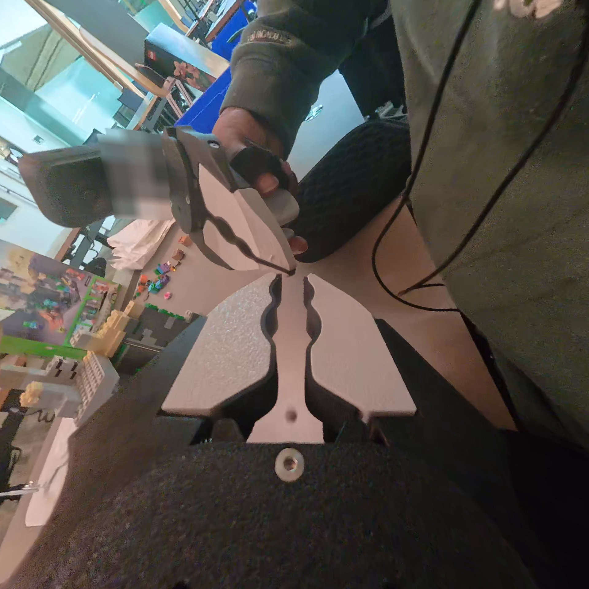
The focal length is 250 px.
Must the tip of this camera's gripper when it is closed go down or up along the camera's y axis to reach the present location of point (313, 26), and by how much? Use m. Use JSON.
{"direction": "up", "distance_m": 0.224}

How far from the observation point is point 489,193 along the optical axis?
11.1 cm

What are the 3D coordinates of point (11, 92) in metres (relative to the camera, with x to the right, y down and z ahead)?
(-4.764, -3.392, 4.156)

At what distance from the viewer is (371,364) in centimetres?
7.6

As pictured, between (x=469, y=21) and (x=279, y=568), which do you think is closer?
(x=279, y=568)

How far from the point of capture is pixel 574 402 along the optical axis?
0.108 metres

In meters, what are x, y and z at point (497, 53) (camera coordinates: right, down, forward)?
(0.067, -0.079, 0.081)

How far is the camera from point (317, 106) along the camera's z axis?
0.427 metres

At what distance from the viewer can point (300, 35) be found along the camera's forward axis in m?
0.216

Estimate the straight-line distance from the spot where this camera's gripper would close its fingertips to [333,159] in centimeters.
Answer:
22.3

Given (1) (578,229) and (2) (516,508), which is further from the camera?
(1) (578,229)

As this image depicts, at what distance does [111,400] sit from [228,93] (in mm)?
261

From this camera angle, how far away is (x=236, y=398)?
0.065m

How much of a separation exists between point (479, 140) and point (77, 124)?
22.487 ft

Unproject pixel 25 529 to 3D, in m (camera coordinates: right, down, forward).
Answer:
(-0.425, 0.371, 0.391)

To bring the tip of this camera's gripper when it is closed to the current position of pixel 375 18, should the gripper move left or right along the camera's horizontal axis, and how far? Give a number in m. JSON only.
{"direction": "right", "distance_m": 0.082}

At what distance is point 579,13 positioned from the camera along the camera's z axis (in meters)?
0.063

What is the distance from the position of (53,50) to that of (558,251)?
7.314m

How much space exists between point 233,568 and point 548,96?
14.0cm

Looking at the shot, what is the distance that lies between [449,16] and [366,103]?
295 millimetres

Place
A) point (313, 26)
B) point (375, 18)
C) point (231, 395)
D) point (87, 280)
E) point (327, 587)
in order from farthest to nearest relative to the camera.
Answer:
1. point (87, 280)
2. point (375, 18)
3. point (313, 26)
4. point (231, 395)
5. point (327, 587)

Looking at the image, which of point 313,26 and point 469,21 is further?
point 313,26

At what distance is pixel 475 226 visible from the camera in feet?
0.408

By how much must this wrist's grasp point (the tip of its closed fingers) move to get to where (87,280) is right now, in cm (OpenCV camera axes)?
(-49.4, -2.4, 44.7)

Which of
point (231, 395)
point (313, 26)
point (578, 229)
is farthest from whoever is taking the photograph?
point (313, 26)

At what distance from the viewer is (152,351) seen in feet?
1.026

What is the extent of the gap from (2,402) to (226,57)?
188.5 cm
